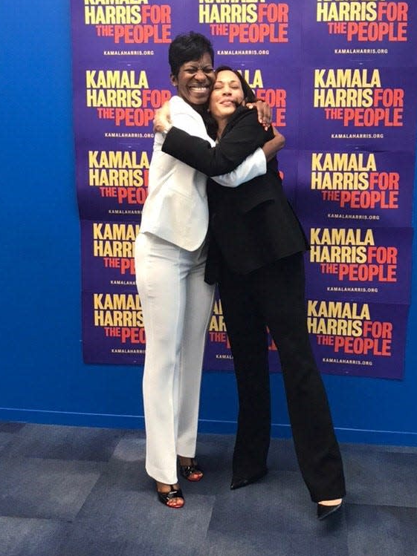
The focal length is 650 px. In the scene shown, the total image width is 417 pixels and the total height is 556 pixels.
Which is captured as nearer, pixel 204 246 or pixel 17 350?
pixel 204 246

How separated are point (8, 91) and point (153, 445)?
149 cm

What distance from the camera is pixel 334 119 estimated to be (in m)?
2.40

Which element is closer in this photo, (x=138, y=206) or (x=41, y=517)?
(x=41, y=517)

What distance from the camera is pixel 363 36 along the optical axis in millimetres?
2320

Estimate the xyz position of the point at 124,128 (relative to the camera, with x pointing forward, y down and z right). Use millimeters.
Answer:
(2505, -585, -327)

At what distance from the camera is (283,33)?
7.75 feet

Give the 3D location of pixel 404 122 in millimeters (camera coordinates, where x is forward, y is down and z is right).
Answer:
(2363, -574, 721)

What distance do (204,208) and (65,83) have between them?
2.97 feet

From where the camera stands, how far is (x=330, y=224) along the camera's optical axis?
246 cm

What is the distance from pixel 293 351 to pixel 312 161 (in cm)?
79

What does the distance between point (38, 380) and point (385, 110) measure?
5.84ft

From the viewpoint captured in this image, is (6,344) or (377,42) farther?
(6,344)

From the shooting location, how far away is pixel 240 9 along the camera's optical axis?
7.75 feet

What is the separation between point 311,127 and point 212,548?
1.50 meters

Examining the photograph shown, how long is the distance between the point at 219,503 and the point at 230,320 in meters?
0.61

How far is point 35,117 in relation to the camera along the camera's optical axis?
2561 mm

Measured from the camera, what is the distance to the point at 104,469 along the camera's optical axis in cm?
239

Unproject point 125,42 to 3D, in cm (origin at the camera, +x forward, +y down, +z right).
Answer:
(244, -90, -31)

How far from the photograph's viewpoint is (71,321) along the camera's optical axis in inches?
106

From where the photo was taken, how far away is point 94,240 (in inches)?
103
